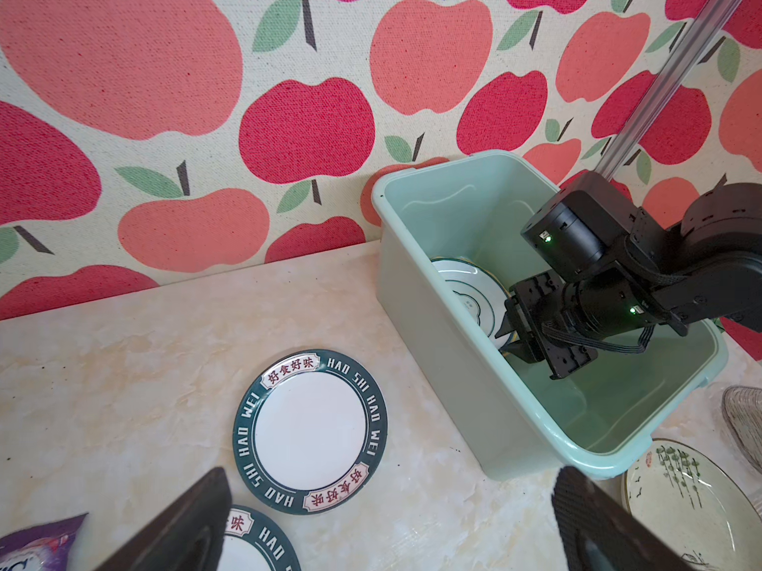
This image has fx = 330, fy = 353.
Question: In a left-right mirrored copy of this photo, which side shows the purple packet near (18, 565), right or left?
Answer: Right.

Question: To back off from the purple packet near (18, 565), should the gripper head right or left in the camera's view?
Answer: Right.

